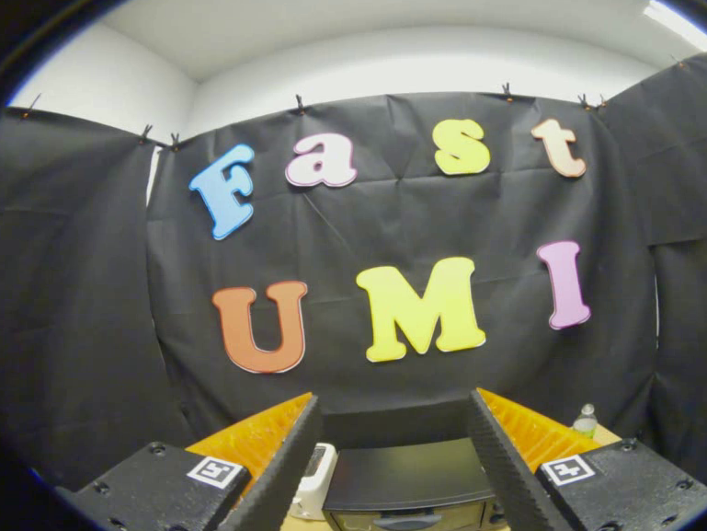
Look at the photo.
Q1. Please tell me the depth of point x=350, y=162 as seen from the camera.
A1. About 96.2 centimeters.

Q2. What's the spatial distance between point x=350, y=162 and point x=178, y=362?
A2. About 96.4 centimeters.

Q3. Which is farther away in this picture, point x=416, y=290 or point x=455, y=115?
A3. Point x=455, y=115.

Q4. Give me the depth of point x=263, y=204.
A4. About 94.9 centimeters.

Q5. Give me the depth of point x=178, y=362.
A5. About 81.1 centimeters.

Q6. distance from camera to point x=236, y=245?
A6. About 91.9 centimeters.

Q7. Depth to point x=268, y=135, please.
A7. About 102.6 centimeters.

